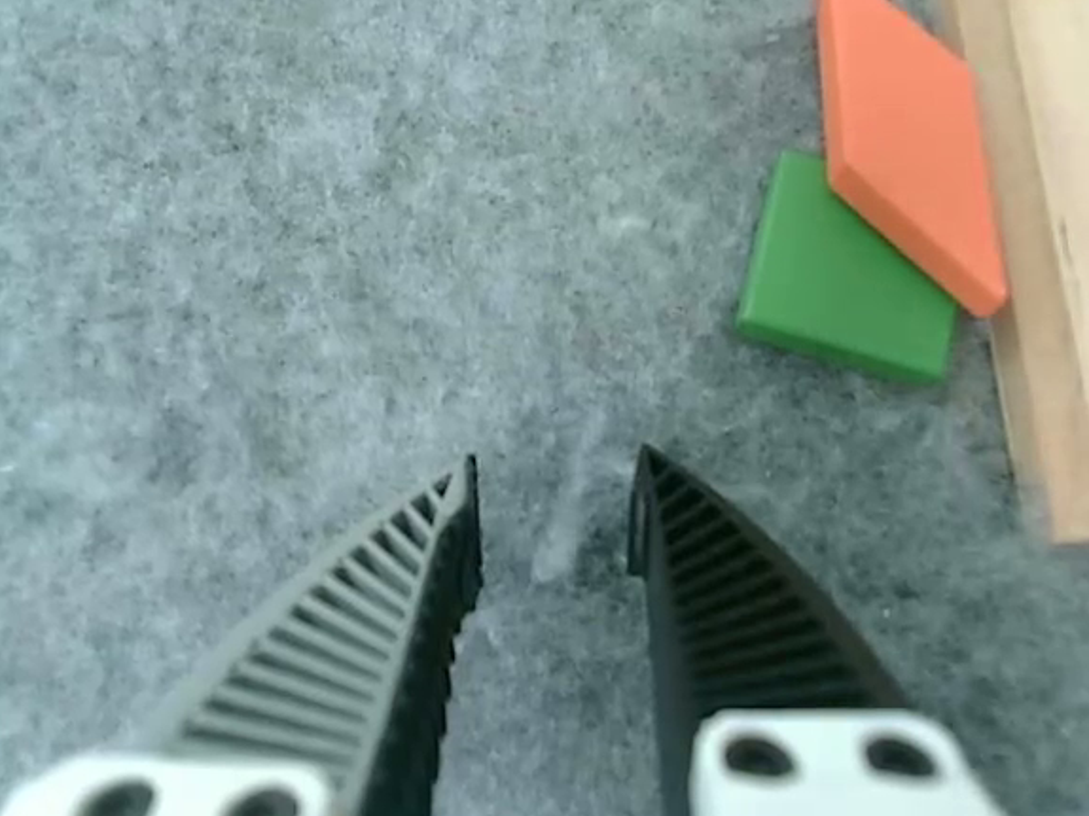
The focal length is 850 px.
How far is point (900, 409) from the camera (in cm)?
15.2
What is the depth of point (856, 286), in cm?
14.6
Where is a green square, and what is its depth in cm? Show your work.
Position in the image: (832, 294)
Endpoints: (757, 240), (946, 293)
Size in the image = sqrt((946 - 757)^2 + (293 - 240)^2) = 196 px
Real size: about 3.3 cm
Depth = focal length * real size / size in the image = 850 * 3.3 / 196 = 14.3 cm
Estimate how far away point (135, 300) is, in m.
0.157
